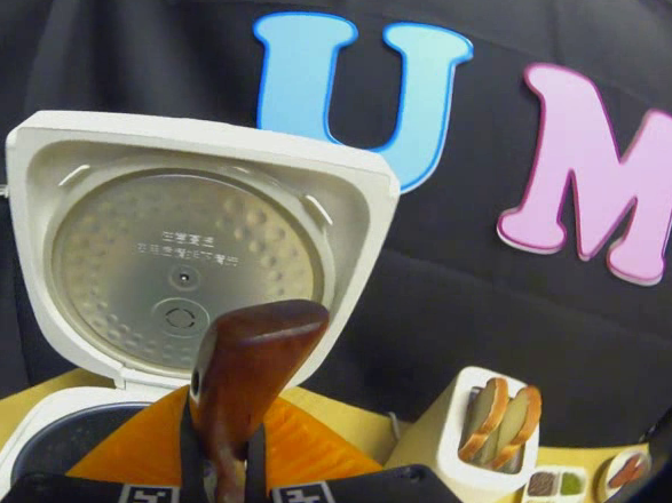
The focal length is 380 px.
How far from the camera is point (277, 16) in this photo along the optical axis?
458 mm

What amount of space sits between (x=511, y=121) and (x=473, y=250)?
0.224 meters

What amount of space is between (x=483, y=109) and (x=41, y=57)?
0.816 meters

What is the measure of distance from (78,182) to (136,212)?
0.041 m

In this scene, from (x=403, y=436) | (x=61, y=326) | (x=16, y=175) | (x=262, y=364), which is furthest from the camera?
(x=403, y=436)

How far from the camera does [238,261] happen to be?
22.3 centimetres

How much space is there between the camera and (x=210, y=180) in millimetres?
188

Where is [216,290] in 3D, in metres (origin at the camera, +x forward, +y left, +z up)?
(0.232, 0.077, -0.030)

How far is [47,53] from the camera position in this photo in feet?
1.493

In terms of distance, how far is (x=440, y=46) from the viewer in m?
0.462

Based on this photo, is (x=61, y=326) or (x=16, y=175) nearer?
(x=16, y=175)

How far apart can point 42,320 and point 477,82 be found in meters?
0.614

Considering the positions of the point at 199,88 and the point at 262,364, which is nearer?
the point at 262,364

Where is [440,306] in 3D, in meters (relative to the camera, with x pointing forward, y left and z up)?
(0.576, -0.172, -0.101)

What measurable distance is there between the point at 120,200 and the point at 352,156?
5.40 inches

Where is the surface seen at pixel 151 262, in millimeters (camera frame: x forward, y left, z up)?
(209, 113, -9)

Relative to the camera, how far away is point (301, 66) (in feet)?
1.598

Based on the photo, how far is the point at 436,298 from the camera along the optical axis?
1.882 ft

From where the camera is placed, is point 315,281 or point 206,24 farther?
point 206,24

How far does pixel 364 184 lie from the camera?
0.205 m

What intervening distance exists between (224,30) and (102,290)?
499mm

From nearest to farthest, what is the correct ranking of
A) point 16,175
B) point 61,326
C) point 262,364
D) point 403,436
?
1. point 262,364
2. point 16,175
3. point 61,326
4. point 403,436

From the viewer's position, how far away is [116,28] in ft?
1.475
